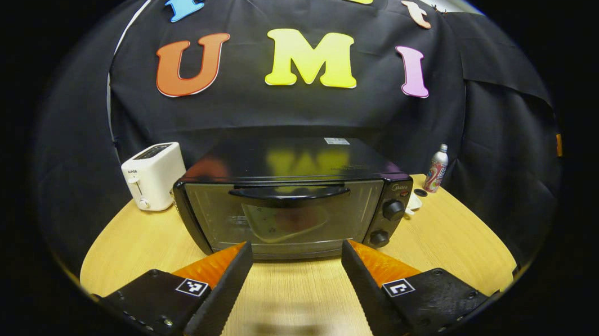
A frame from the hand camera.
**Question:** how far past the point at x=370, y=96 is the point at x=424, y=148, depth-wise
Answer in millimeters.
**Answer:** 129 millimeters.

**Question:** closest to cam between the point at x=330, y=260 and the point at x=303, y=216?
**Answer:** The point at x=303, y=216.

**Question:** What is the depth value of the point at x=291, y=235? Answer in millimeters.
**Answer:** 253 millimeters.

**Question:** Tell me how much more distant the point at x=192, y=82 is than the point at x=221, y=276. Answer in millimeters.
**Answer:** 438 millimeters.

**Question:** How far is it from the point at x=370, y=96 over to the point at x=192, y=82? Answer in millimeters.
**Answer:** 700 millimeters.

